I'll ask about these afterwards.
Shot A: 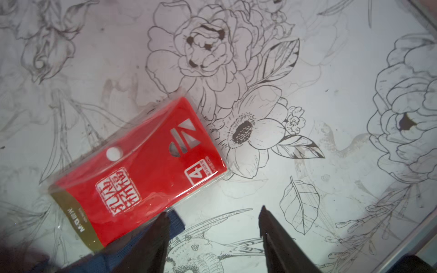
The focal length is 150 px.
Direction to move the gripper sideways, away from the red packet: right.
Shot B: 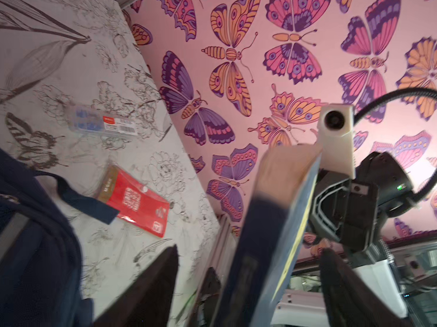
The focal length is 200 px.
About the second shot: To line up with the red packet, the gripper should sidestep left.
